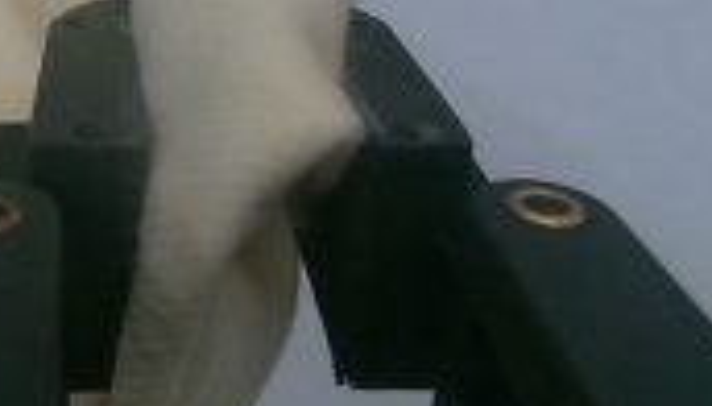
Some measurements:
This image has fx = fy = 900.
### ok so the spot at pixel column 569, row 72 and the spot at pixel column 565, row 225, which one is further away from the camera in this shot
The spot at pixel column 569, row 72.

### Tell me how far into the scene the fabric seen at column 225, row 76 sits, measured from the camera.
3.2 inches.

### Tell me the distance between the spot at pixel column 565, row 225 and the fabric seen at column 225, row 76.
1.2 inches.

